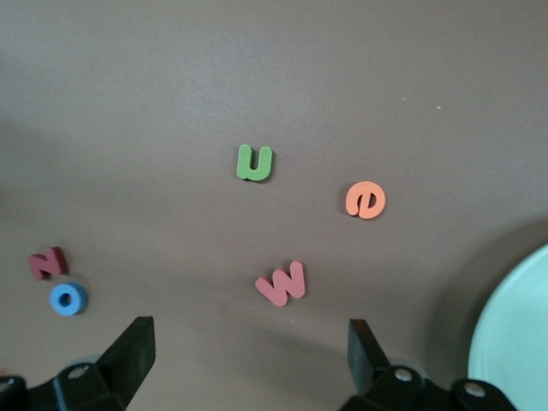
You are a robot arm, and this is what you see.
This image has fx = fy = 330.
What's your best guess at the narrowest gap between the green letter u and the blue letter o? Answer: About 15.2 centimetres.
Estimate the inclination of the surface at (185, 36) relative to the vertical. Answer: About 90 degrees.
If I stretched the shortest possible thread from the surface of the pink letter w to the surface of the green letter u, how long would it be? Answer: About 6.1 centimetres.
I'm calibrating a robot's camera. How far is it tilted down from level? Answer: About 83 degrees.
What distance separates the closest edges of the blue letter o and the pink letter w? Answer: About 13.5 centimetres.
